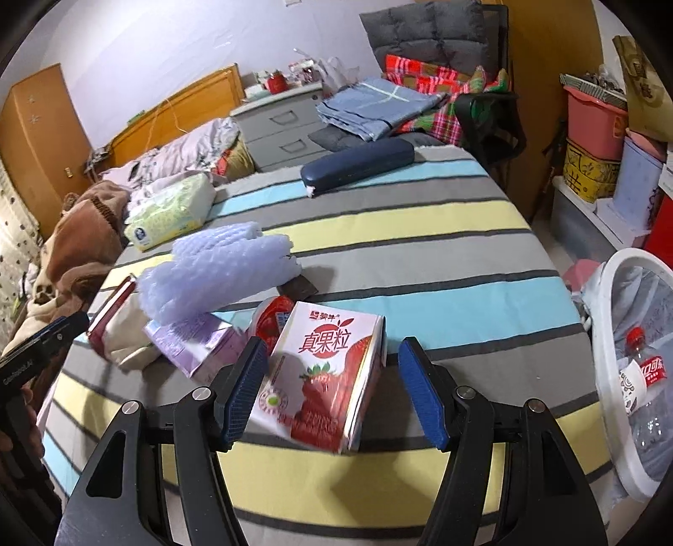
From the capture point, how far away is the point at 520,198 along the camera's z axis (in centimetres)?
76.6

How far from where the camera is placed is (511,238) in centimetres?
17.8

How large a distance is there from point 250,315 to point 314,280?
0.057 meters

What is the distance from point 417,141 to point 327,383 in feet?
1.628

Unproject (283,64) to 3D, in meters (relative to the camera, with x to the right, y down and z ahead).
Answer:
(-0.247, -1.140, 1.009)

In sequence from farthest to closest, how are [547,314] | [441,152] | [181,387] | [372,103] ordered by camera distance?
[372,103], [441,152], [181,387], [547,314]

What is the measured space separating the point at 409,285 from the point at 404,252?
0.034 m

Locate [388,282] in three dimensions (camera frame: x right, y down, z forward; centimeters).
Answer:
(4.2, 0.3, 18.3)

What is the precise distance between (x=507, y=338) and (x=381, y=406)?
8.8 cm

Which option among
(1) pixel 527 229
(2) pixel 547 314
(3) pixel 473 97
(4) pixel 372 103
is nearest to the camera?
(2) pixel 547 314

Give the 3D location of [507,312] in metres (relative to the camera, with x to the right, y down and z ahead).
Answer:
(0.116, 0.022, 0.140)

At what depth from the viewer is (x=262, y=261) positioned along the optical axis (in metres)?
0.163

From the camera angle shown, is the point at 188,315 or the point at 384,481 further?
the point at 188,315

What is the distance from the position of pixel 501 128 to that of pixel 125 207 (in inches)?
45.26

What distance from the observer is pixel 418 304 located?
16.4 cm

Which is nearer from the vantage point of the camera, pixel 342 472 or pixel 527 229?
pixel 342 472

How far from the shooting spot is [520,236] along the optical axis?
0.177 metres

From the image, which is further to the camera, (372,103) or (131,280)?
(372,103)

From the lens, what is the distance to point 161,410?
0.215ft

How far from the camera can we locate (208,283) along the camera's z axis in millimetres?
130

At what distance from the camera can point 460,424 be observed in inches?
2.46

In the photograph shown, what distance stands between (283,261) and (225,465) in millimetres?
142

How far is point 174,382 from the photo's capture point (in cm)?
16.4
